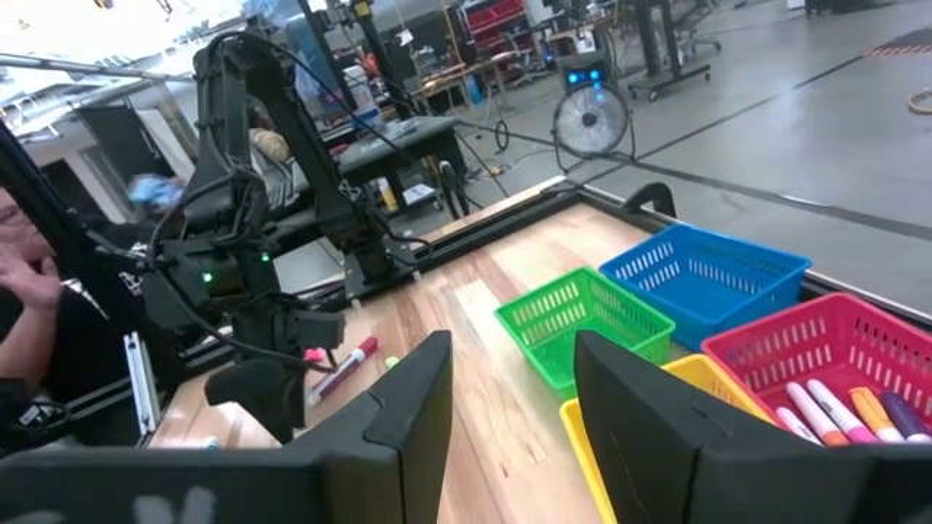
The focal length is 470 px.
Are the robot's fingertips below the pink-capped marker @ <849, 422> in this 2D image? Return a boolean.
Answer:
False
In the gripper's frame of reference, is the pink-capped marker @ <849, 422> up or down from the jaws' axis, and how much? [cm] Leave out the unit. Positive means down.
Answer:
+14.5
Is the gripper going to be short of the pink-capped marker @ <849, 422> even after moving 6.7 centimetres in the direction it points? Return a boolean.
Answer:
True
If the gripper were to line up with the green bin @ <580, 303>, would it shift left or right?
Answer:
right
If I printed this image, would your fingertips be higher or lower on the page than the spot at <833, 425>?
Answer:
Higher
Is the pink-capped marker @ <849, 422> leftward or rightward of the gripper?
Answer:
right
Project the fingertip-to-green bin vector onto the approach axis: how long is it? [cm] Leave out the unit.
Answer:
36.8
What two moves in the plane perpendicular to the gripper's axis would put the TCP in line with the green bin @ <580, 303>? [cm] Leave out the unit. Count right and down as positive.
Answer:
+11.1, +16.2
